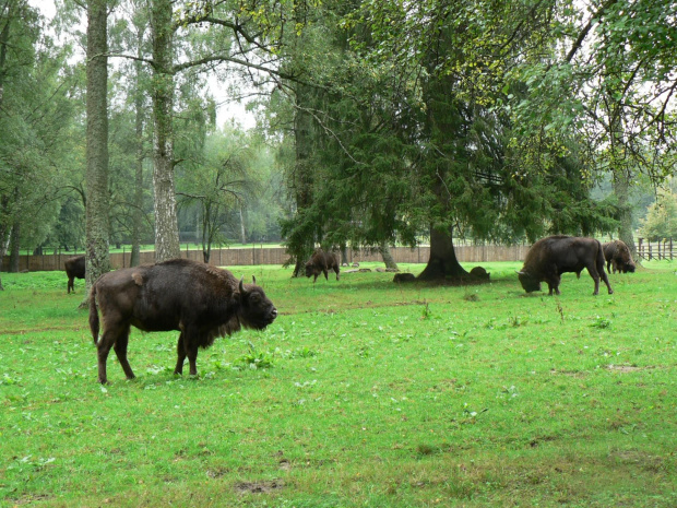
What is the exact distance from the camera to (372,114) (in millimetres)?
27453

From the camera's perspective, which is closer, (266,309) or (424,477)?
(424,477)

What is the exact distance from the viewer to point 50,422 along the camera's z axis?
7766 mm

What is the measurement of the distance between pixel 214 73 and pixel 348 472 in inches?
863

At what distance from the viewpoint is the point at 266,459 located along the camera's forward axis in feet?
21.0

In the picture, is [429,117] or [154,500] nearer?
[154,500]

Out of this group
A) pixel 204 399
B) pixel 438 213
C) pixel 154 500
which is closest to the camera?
pixel 154 500

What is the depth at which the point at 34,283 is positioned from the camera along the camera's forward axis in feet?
131

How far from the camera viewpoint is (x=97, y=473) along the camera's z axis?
6.07 metres

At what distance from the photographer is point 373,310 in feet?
63.7

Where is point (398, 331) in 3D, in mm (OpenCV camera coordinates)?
(1407, 1833, 14773)

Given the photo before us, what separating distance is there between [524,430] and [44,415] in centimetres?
597

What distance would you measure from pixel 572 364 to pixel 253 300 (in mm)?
5407

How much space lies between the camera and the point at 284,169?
42250mm

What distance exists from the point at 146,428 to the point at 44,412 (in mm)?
1837

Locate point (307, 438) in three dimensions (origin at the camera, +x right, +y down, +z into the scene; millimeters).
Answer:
(-350, 2073, 7020)

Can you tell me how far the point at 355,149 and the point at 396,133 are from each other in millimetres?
2120

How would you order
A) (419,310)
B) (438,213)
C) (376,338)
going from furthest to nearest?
(438,213), (419,310), (376,338)

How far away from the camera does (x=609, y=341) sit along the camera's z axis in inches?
473

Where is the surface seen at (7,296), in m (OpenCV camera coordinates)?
(-15.49, 1.99, 29.20)

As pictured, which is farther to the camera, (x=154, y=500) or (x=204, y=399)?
(x=204, y=399)

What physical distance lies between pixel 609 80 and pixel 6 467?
7247 millimetres

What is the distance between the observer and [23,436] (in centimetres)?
721
